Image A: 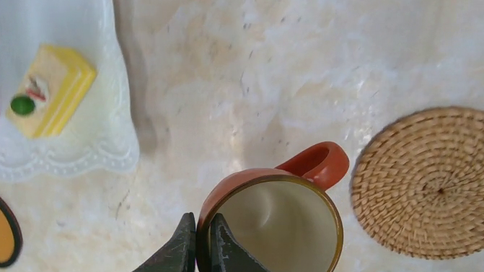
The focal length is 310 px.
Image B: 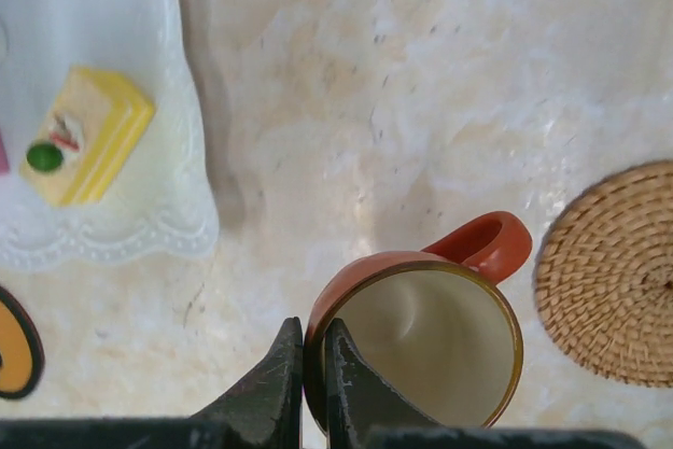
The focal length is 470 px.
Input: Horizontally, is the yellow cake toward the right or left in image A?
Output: left
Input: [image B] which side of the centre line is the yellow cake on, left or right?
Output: left
